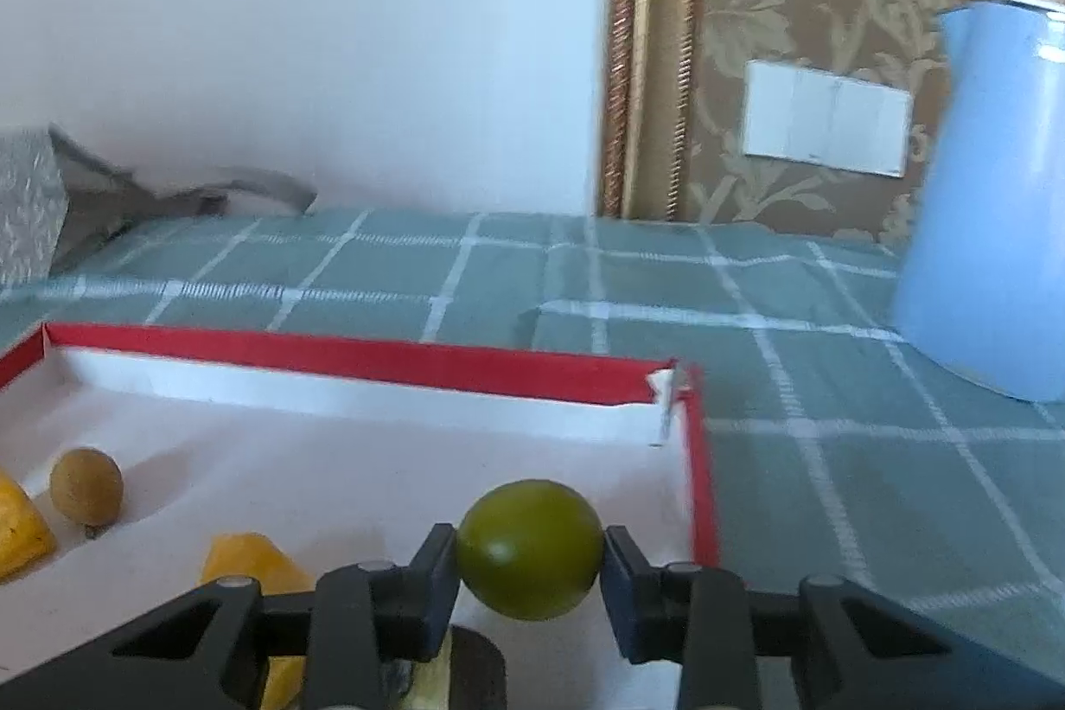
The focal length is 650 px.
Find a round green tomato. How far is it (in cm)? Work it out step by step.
Location: (532, 537)
Endpoints: (529, 480), (529, 620)
Apparent size = 620 - 480 = 140 px
True size ≈ 2.9 cm
Depth = focal length * true size / apparent size = 650 * 2.9 / 140 = 13.5 cm
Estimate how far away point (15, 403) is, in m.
0.245
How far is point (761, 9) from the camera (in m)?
0.479
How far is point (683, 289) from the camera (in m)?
0.397
